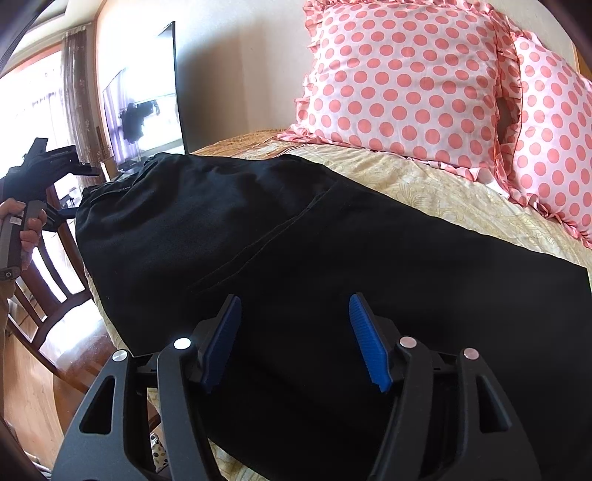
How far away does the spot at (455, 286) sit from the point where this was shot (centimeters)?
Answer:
about 12.4 cm
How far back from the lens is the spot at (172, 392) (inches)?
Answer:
about 1.9 in
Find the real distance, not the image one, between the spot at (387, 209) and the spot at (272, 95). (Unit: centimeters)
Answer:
about 61.8 cm
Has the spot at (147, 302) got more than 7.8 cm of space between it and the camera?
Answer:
yes
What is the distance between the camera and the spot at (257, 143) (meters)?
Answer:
about 0.488 m
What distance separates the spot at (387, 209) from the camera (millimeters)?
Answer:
about 187 mm
